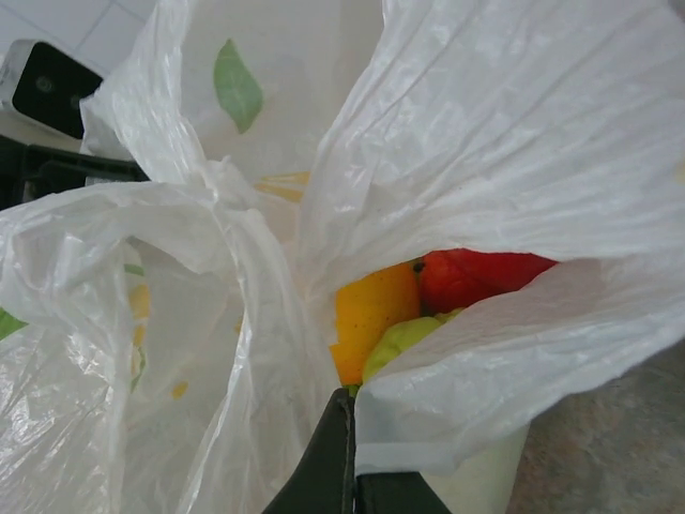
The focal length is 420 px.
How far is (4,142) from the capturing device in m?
0.200

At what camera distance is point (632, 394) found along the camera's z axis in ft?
0.607

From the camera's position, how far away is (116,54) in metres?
0.537

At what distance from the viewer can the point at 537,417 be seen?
21.0cm

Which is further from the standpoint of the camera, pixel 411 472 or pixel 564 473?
pixel 564 473

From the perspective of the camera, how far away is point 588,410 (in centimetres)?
19.5

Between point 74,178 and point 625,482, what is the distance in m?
0.289

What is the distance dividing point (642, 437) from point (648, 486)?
19 mm

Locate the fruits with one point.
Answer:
[428, 305]

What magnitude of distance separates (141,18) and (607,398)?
0.647 meters

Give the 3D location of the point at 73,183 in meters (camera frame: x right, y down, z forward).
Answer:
(-0.138, -0.037, 0.209)

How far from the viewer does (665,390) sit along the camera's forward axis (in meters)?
0.177

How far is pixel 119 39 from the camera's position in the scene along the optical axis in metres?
0.536

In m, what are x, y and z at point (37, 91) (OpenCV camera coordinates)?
(-0.161, -0.087, 0.216)

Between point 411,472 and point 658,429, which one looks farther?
point 658,429

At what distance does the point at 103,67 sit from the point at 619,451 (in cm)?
64.7

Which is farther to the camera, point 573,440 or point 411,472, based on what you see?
point 573,440

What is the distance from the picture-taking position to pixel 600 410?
0.191 m
